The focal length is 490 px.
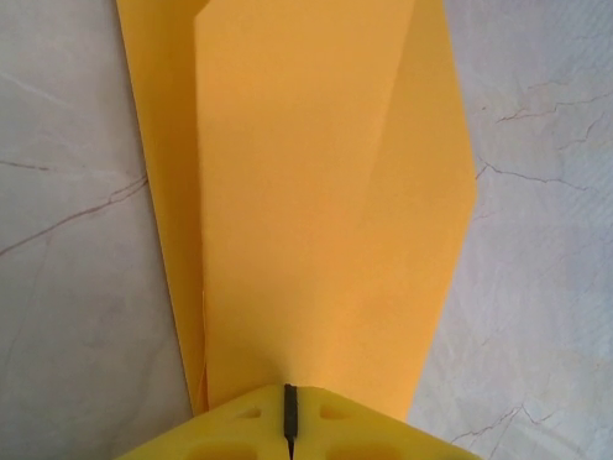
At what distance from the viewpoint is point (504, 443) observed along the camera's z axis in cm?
16.4

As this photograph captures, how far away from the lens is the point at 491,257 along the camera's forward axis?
15.6 cm

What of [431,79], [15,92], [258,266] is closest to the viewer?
[15,92]

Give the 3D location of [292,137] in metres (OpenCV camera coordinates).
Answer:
(-0.003, -0.017, 0.090)

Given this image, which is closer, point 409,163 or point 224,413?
point 224,413

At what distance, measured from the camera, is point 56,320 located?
6.8 cm

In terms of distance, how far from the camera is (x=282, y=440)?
6.9 centimetres

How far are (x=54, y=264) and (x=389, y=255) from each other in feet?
0.230

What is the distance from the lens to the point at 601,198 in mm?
227

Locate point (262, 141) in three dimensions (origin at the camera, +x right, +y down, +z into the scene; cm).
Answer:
(-0.8, -1.6, 8.6)

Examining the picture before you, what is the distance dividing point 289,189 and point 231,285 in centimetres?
2.0

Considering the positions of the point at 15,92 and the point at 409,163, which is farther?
the point at 409,163

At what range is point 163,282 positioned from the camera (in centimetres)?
7.9

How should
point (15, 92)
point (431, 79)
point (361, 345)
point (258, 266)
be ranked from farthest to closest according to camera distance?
1. point (431, 79)
2. point (361, 345)
3. point (258, 266)
4. point (15, 92)

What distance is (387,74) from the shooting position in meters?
0.118

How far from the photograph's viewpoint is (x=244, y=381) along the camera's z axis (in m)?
0.087

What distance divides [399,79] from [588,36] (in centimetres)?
14.4

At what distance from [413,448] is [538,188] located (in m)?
0.140

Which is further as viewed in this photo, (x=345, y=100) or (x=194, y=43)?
(x=345, y=100)

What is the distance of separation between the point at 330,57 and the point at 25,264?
0.229ft

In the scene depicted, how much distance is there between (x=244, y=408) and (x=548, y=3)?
0.606 feet

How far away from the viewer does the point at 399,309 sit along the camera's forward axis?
11.8 centimetres

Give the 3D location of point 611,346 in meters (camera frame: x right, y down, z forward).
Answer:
(0.148, 0.057, 0.240)
